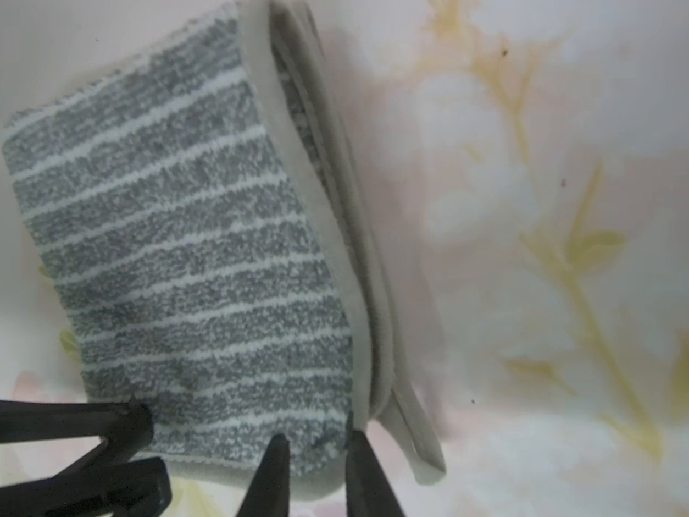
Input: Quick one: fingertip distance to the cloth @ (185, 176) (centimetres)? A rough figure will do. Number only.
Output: 9
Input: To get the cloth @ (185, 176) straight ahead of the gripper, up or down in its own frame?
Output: up
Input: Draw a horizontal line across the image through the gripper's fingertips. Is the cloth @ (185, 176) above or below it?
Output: above
